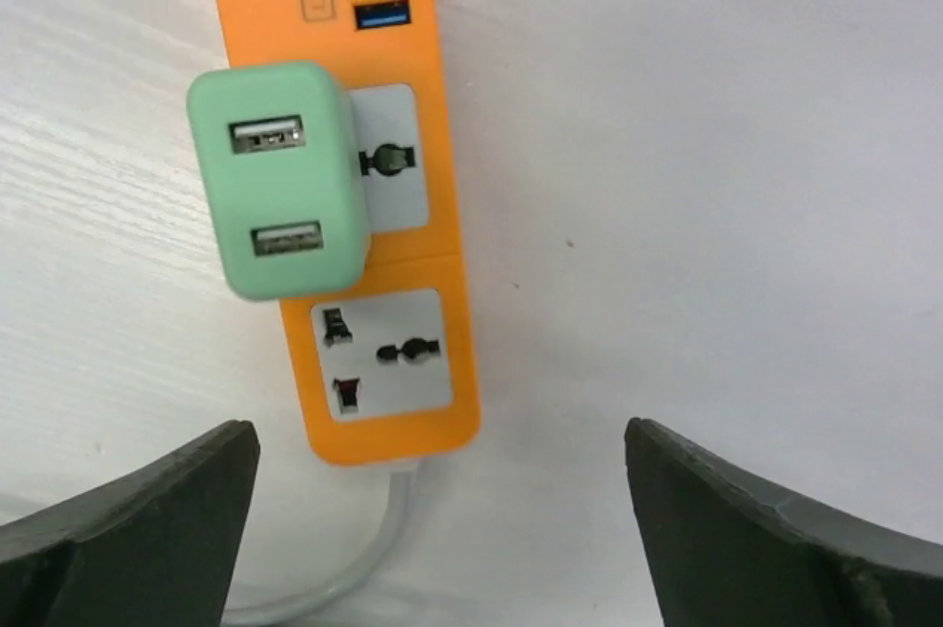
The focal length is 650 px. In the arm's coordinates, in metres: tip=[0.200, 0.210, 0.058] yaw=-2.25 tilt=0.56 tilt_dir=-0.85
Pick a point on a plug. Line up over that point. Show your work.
Plug: pixel (269, 112)
Where the gripper would land: (428, 388)
Error right in the picture ≈ -0.029 m
Error up in the picture ≈ 0.069 m
Picture right, in the arm's axes = (cos(yaw), sin(yaw)) = (cos(-2.25), sin(-2.25)) = (-0.628, -0.778)
Picture up, in the arm's axes = (-sin(yaw), cos(yaw)) = (0.778, -0.628)
Move = error right × picture right + error up × picture up = -0.029 × (-0.628, -0.778) + 0.069 × (0.778, -0.628) = (0.072, -0.021) m
New position = tip + move = (0.200, 0.210) + (0.072, -0.021) = (0.272, 0.189) m
Distance to move = √(0.072² + (-0.021)²) = 0.075 m
Lined up before moving (within 0.02 m)? 0.075 ≥ 0.02, so no
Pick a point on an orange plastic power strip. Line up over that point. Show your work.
Orange plastic power strip: pixel (371, 444)
Where the gripper would land: (428, 388)
Error right in the picture ≈ -0.015 m
Error up in the picture ≈ -0.016 m
Picture right, in the arm's axes = (cos(yaw), sin(yaw)) = (cos(-2.25), sin(-2.25)) = (-0.628, -0.778)
Picture up, in the arm's axes = (-sin(yaw), cos(yaw)) = (0.778, -0.628)
Move = error right × picture right + error up × picture up = -0.015 × (-0.628, -0.778) + (-0.016) × (0.778, -0.628) = (-0.003, 0.022) m
New position = tip + move = (0.200, 0.210) + (-0.003, 0.022) = (0.197, 0.232) m
Distance to move = √((-0.003)² + 0.022²) = 0.022 m
Lined up before moving (within 0.02 m)? 0.022 ≥ 0.02, so no
